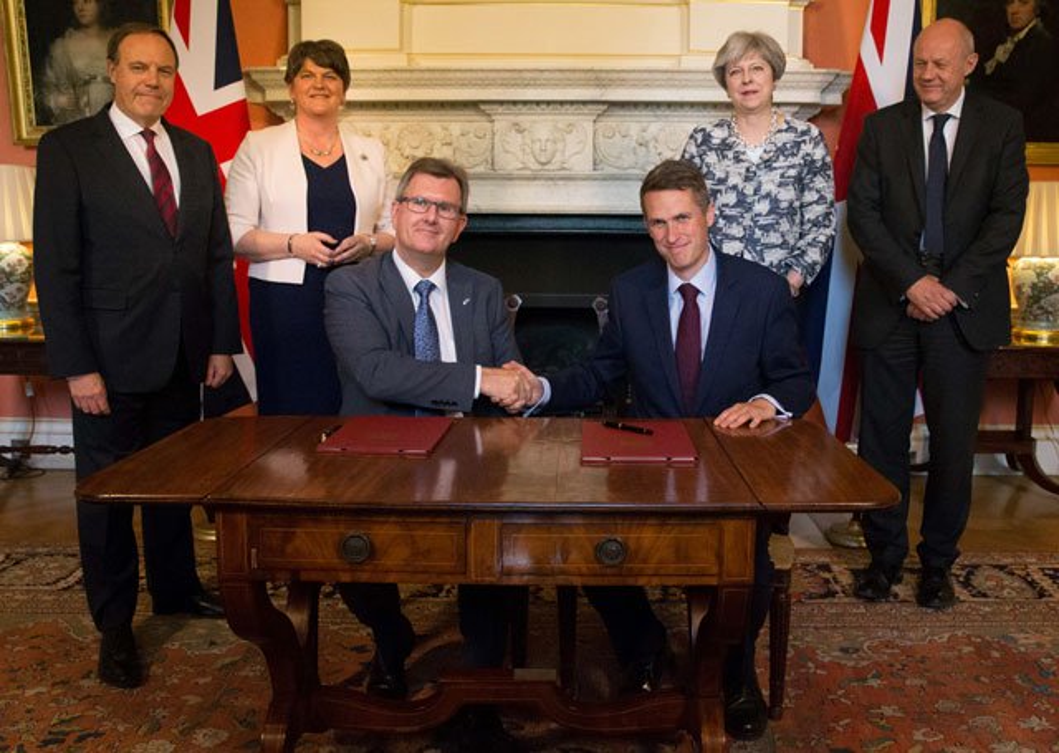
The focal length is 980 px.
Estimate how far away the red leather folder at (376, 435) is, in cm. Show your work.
Opposite edges: (325, 434), (444, 436)
Real size parallel to the image plane ≈ 24.0 cm
Size in pixels = √((444 - 325)² + (436 - 434)²) = 119 px
Distance = focal length × real size / size in pixels = 980 × 24.0 / 119 = 197.6 cm
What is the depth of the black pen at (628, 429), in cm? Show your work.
Opposite edges: (602, 422), (653, 432)
Real size parallel to the image plane ≈ 11.0 cm
Size in pixels = √((653 - 602)² + (432 - 422)²) = 52 px
Distance = focal length × real size / size in pixels = 980 × 11.0 / 52 = 207.3 cm
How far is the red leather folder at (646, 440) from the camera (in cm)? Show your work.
Opposite edges: (580, 441), (692, 442)
Real size parallel to the image plane ≈ 22.0 cm
Size in pixels = √((692 - 580)² + (442 - 441)²) = 112 px
Distance = focal length × real size / size in pixels = 980 × 22.0 / 112 = 192.5 cm
